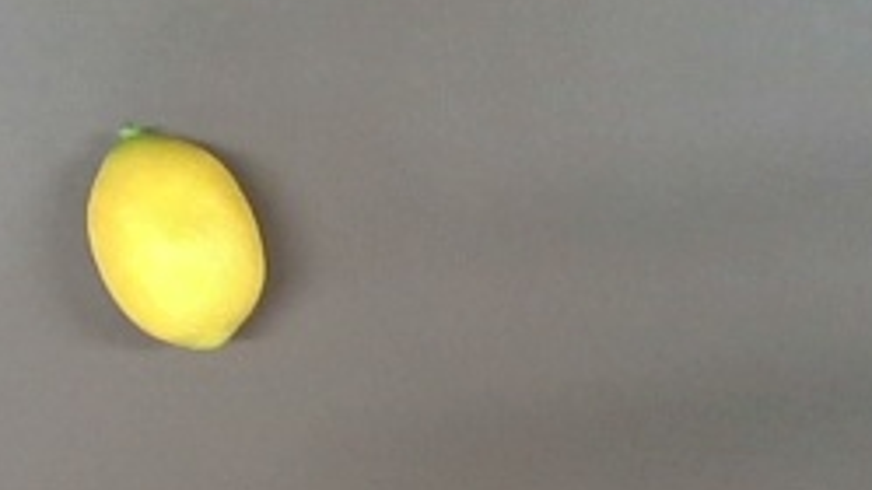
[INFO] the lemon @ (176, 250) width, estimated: 7.5 cm.
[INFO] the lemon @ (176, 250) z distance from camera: 52.1 cm.
